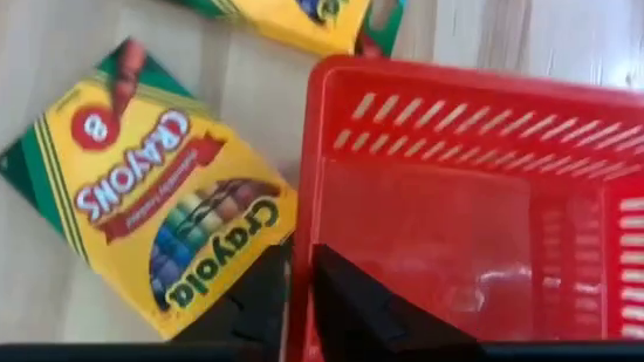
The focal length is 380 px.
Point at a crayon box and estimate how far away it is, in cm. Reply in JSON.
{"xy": [156, 222], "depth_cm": 13.8}
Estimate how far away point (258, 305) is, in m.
0.071
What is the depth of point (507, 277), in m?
0.156
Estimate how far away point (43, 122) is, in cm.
14.0
